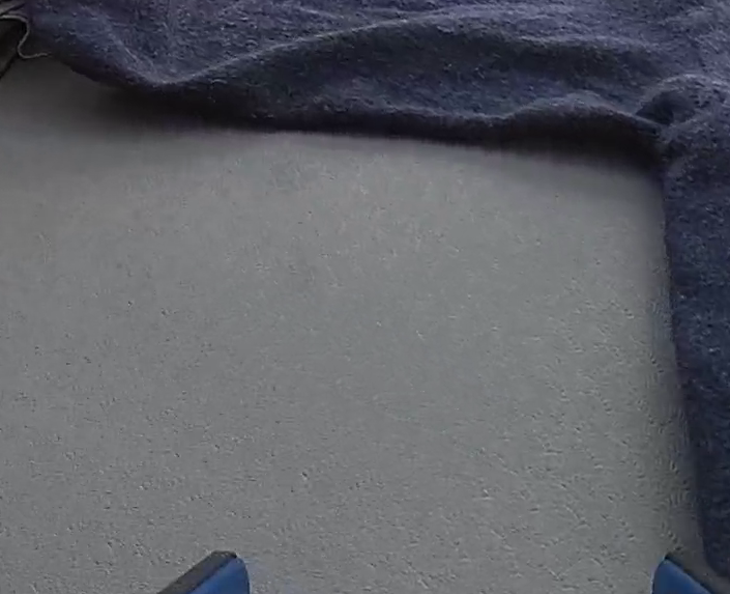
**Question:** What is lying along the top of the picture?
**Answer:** A dark bluish cloth

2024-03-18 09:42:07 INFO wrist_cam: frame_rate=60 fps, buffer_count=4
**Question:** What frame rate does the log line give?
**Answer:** The log line gives a frame rate of 60 fps.

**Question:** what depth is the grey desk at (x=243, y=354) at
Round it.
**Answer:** 0.23 m

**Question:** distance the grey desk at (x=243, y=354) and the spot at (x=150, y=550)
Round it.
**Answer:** 0.07 m

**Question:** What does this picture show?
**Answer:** A mostly bare, light grey textured surface with dark bluish fabric along the top and right side, and two blue gripper tips at the bottom edge.

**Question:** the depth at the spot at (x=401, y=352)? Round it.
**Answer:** 0.23 m

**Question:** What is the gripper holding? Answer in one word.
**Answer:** Nothing

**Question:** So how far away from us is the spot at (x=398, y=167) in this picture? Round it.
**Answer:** 0.28 m

